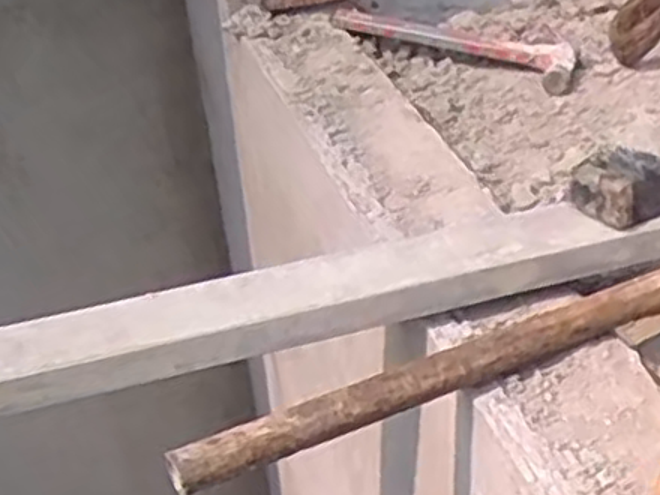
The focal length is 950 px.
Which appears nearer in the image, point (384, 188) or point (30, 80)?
point (384, 188)

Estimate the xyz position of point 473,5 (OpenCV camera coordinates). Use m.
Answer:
(0.184, -0.311, 1.216)

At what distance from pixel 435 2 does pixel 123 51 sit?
540mm

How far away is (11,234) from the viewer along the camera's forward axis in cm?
177.6

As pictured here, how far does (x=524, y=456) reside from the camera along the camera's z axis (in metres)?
0.555

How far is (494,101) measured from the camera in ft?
3.308

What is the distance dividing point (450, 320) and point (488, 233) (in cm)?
8.0

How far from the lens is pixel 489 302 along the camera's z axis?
661 mm

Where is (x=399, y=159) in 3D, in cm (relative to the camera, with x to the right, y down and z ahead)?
(6.2, -7.8, 84.3)

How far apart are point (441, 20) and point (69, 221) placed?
95.2cm

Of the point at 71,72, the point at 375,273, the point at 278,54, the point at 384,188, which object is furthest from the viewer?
the point at 71,72

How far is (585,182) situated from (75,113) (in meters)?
1.053

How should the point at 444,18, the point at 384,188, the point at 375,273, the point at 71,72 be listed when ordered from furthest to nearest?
1. the point at 71,72
2. the point at 444,18
3. the point at 384,188
4. the point at 375,273

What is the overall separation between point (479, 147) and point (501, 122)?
6.1 cm

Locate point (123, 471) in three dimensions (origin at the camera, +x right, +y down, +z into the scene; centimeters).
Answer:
(-44.4, 48.3, 203.1)

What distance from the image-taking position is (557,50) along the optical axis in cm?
105.8

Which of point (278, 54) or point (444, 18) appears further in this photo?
point (444, 18)

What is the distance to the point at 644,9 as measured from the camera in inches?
43.95

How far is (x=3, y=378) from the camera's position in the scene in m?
0.586

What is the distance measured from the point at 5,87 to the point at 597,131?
97.8 cm

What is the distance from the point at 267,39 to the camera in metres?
1.056

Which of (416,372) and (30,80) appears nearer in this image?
(416,372)

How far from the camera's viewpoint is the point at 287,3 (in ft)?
3.662
